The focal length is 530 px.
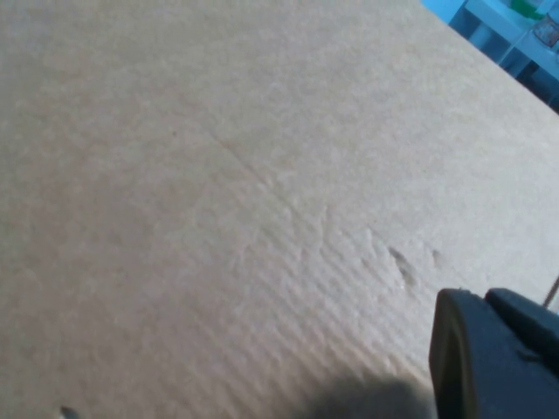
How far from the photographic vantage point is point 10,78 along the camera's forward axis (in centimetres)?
13.2

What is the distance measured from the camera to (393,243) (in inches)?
5.90

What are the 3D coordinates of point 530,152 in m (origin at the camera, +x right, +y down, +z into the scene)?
(0.099, -0.025, 0.212)

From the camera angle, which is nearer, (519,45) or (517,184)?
(517,184)

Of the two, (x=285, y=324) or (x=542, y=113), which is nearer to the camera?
(x=285, y=324)

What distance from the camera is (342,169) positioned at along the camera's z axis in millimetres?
161

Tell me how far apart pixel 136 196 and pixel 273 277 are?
0.122 feet

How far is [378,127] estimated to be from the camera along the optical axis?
18.2 centimetres

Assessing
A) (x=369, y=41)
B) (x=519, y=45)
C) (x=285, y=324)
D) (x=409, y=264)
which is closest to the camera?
(x=285, y=324)

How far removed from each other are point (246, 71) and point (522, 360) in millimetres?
122

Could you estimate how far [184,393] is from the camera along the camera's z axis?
0.332 ft

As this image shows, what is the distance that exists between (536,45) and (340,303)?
3.471 feet

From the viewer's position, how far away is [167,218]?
12.4 cm

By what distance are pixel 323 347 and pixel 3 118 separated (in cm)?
9.0

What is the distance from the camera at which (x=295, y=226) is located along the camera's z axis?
0.456 ft

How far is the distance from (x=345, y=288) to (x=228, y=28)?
0.10m

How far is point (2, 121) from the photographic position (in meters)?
0.12

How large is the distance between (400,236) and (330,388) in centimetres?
5.5

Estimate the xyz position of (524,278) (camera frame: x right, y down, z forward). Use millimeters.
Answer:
(74, 19, 163)

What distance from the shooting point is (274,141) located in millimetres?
156

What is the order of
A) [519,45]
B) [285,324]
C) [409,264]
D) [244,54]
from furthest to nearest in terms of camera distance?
[519,45]
[244,54]
[409,264]
[285,324]

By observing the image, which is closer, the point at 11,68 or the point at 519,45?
the point at 11,68

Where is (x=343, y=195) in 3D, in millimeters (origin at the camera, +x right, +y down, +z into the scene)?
(18, -6, 154)
